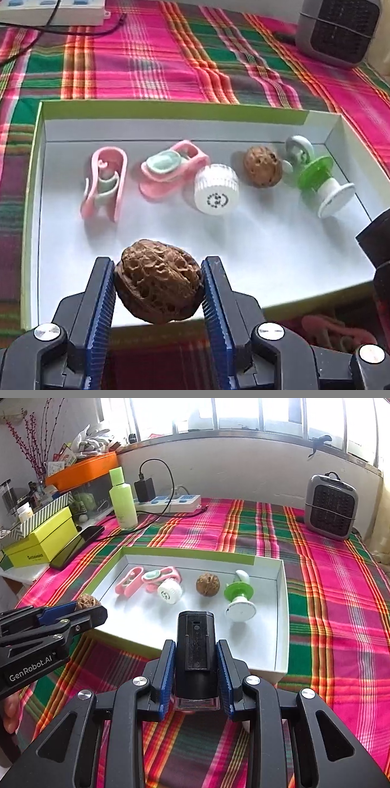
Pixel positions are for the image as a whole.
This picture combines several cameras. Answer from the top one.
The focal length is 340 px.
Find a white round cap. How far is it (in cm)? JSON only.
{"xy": [215, 189], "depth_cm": 19.2}
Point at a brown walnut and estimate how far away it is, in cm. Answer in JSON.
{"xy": [157, 289], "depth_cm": 10.2}
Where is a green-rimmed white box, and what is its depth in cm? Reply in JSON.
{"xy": [135, 105], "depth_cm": 22.2}
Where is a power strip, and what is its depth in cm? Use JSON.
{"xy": [46, 5], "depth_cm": 35.5}
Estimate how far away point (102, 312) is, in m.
0.093
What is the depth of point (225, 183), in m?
0.192
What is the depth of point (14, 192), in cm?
19.8
